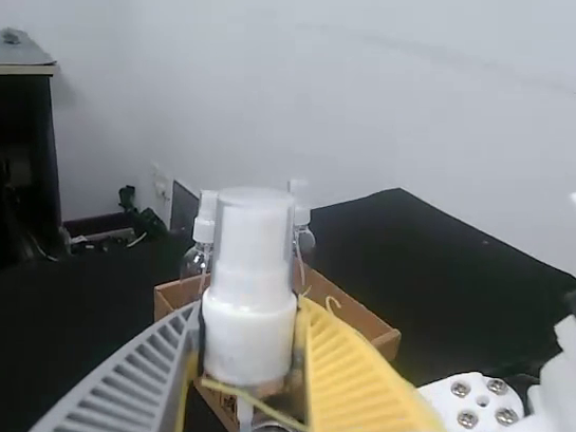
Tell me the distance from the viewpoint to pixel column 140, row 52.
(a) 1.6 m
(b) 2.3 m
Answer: a
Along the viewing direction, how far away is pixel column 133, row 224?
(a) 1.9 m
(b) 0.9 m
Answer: a
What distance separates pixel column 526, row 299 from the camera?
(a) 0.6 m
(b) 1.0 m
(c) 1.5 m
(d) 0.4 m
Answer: a
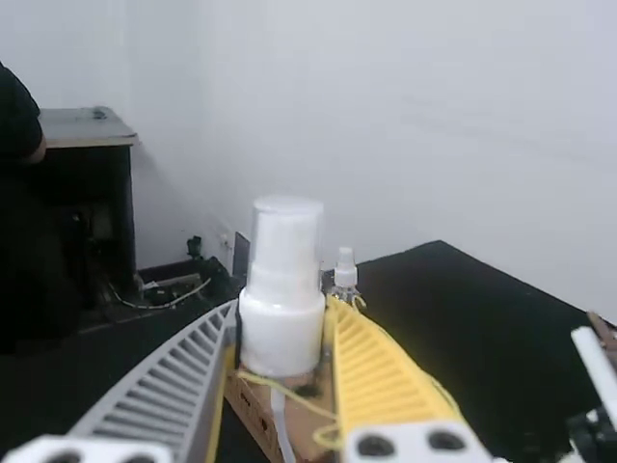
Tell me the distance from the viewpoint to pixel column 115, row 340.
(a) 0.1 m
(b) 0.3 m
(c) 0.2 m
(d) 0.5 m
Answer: d
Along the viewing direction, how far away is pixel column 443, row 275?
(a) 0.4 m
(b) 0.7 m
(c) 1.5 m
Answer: b
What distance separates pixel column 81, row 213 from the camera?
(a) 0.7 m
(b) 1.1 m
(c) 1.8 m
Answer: c
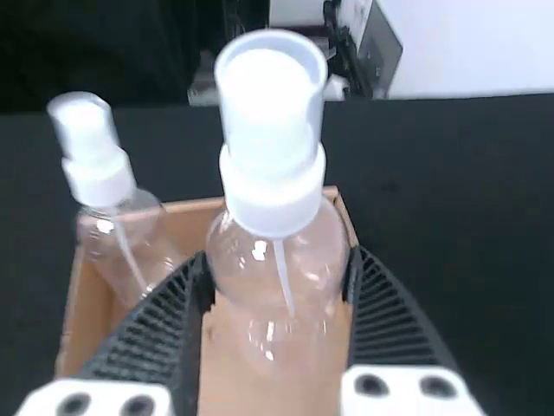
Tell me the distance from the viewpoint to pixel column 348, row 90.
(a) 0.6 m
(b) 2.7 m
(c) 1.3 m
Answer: c
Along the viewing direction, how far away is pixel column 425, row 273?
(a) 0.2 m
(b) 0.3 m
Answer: b
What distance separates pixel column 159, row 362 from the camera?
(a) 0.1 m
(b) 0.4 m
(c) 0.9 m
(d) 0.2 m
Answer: a
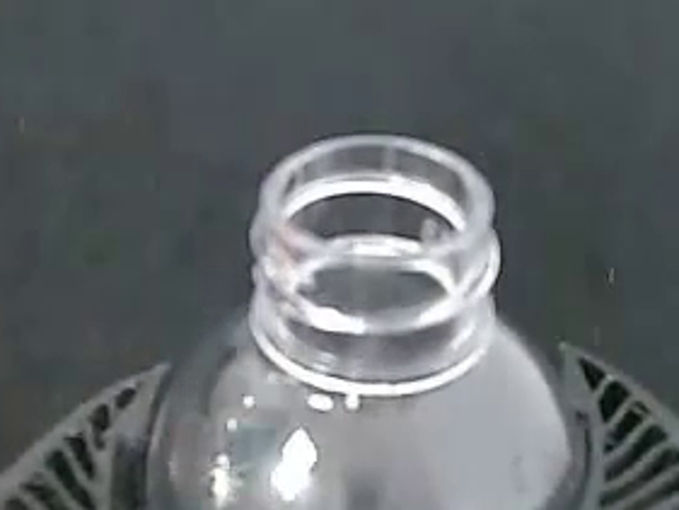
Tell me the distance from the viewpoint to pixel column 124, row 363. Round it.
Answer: 0.2 m.
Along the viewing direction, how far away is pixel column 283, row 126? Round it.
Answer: 0.2 m.
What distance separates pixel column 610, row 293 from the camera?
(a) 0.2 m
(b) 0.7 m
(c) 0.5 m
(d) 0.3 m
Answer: a
